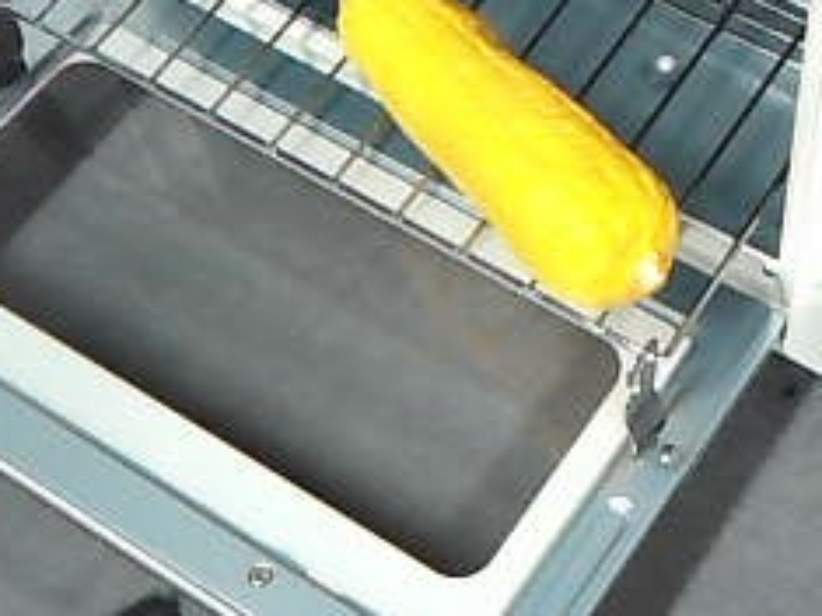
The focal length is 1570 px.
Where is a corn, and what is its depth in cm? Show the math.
Pixel: (505, 134)
Edges: (455, 185), (554, 86)
Size in pixels = √((554 - 455)² + (185 - 86)²) = 140 px
True size ≈ 3.9 cm
Distance = focal length × true size / size in pixels = 1570 × 3.9 / 140 = 43.7 cm
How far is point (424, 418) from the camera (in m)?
0.512
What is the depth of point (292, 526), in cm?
46.0
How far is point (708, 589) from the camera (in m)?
0.481
